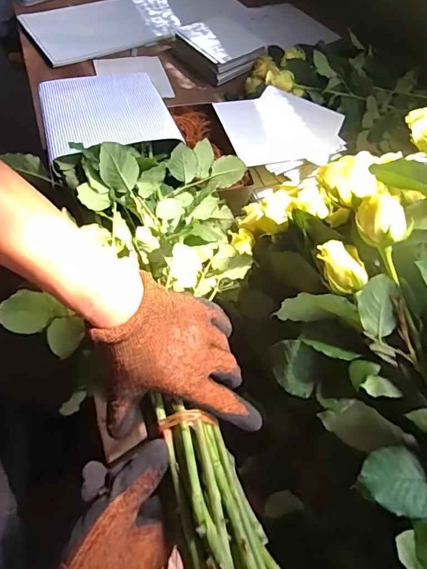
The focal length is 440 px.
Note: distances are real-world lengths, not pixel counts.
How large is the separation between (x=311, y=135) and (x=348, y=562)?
0.569 meters

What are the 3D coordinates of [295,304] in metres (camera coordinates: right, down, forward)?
(0.072, 0.004, 0.427)

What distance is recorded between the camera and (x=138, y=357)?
37.6cm

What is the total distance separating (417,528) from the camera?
41.6cm

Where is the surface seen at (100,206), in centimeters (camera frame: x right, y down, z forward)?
(-12.9, -9.8, 48.6)

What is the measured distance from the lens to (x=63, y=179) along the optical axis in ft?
1.787

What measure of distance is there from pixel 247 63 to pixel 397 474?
0.813 meters

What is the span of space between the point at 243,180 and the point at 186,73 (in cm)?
42.9

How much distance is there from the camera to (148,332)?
372mm

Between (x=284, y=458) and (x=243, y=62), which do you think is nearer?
(x=284, y=458)

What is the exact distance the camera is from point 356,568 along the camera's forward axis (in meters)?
0.548

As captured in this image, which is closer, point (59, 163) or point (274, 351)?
point (274, 351)

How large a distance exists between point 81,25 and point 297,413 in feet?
3.285

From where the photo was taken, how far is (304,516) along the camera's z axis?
567mm

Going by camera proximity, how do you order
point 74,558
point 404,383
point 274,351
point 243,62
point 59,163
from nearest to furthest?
point 74,558 < point 404,383 < point 274,351 < point 59,163 < point 243,62

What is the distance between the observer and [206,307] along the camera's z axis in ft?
1.449

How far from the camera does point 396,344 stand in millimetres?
412

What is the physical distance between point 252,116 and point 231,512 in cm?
59.3

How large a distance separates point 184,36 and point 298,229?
631 mm

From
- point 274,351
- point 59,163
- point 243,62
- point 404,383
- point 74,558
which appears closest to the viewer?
point 74,558

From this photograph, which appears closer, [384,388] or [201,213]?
[384,388]

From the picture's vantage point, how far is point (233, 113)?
2.461ft

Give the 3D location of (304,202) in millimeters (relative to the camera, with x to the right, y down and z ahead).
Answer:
(116, -119, 567)
